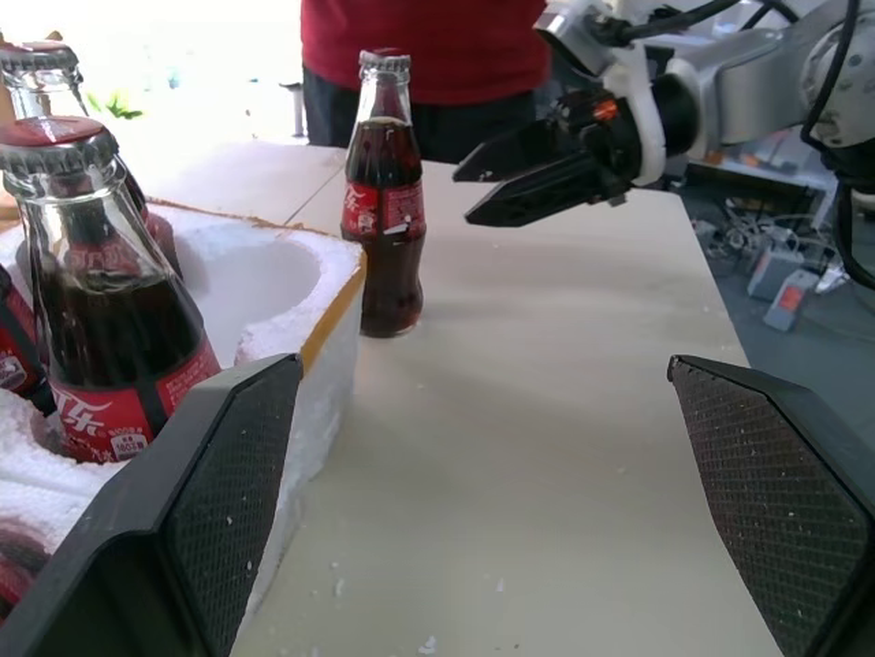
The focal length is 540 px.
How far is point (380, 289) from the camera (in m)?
0.354
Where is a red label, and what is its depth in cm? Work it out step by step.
Location: (402, 212)
Edges: (343, 208), (423, 208)
Apparent size = 423 - 343 = 80 px
True size: about 5.0 cm
Distance = focal length * true size / apparent size = 540 * 5.0 / 80 = 33.8 cm
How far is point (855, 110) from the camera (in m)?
0.287
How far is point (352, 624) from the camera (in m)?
0.218
